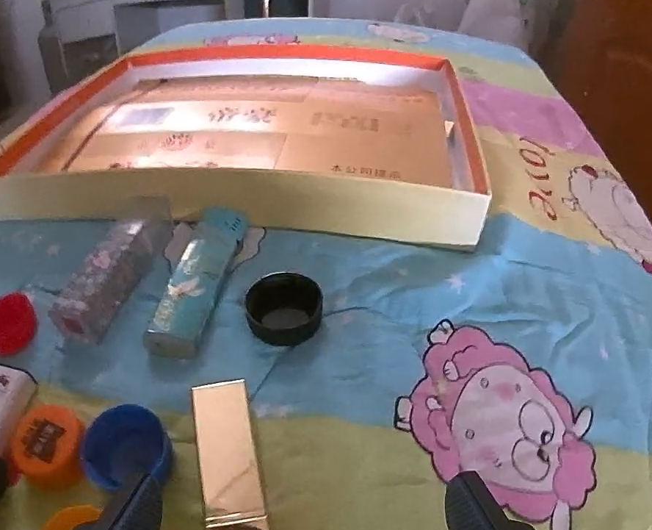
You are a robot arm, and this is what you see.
| the gold box @ (234, 478) observed depth | 0.115 meters |
| the spot at (569, 193) observed depth | 0.271 meters |
| the spot at (131, 37) observed depth | 1.723 meters |
| the spot at (294, 66) observed depth | 0.382 meters |
| the spot at (500, 93) observed depth | 0.405 meters |
